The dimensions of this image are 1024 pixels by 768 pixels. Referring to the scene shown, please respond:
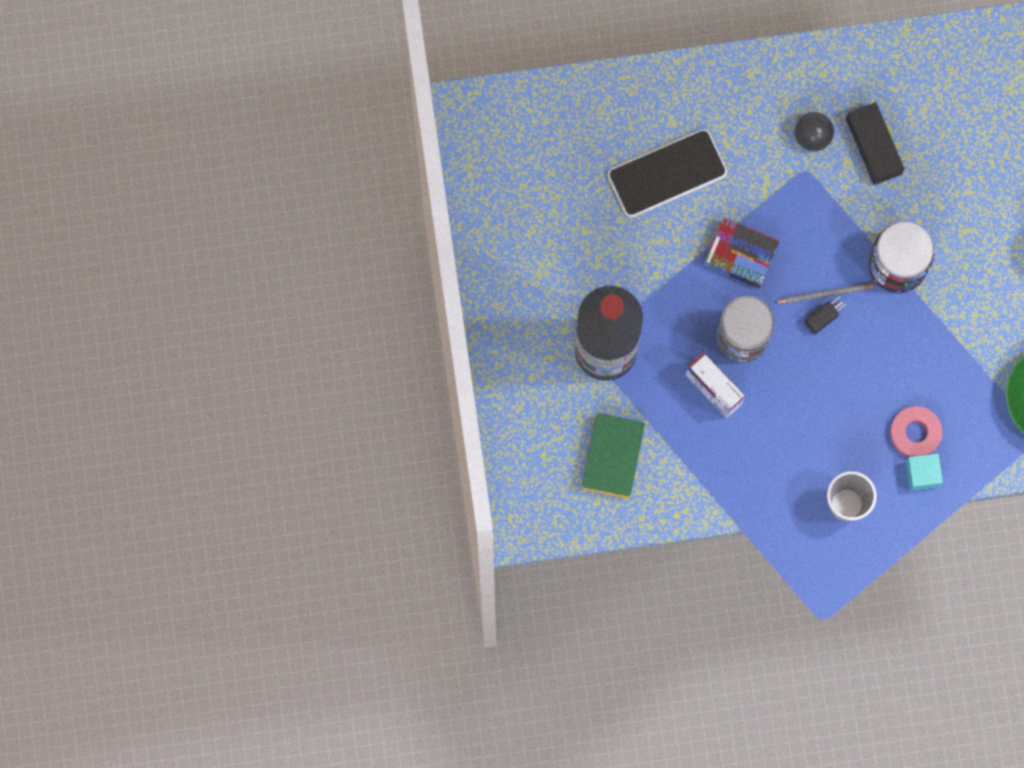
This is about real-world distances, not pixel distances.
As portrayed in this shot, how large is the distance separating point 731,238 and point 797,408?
0.26m

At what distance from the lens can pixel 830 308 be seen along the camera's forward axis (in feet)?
17.11

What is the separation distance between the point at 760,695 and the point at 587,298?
1.26 meters

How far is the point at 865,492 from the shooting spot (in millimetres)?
5156

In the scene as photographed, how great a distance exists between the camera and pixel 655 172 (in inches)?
207.63

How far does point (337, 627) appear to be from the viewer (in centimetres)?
607.8

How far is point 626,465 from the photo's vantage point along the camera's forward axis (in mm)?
5181

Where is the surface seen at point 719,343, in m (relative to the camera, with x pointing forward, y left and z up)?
(5.211, -0.290, 0.057)

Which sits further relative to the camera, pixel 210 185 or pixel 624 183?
pixel 210 185

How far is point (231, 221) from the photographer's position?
6200 mm

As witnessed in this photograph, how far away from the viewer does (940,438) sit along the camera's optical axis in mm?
5193

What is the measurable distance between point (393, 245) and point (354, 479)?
0.40 metres

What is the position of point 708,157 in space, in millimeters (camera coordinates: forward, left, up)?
(5278, -278, 321)

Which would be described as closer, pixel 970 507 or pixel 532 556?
pixel 532 556

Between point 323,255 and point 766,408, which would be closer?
point 766,408

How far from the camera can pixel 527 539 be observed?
17.020 feet

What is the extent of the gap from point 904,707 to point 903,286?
1088 millimetres
